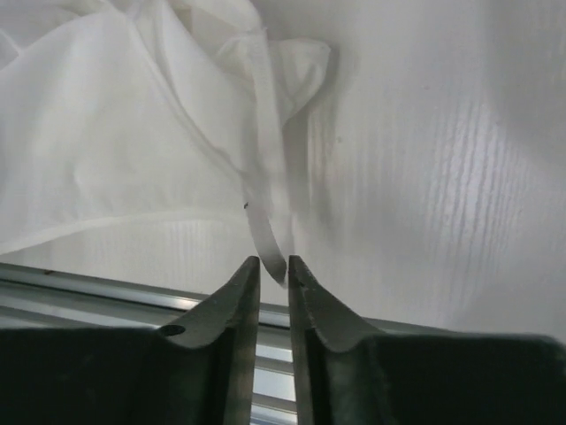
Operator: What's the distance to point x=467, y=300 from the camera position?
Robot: 19.0 cm
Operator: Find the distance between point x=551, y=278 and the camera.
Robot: 17.6 cm
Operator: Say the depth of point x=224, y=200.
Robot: 21.0 cm
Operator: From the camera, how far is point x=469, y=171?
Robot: 17.5 cm
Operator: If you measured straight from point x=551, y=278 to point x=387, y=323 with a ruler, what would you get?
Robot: 8.7 cm
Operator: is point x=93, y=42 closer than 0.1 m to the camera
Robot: No
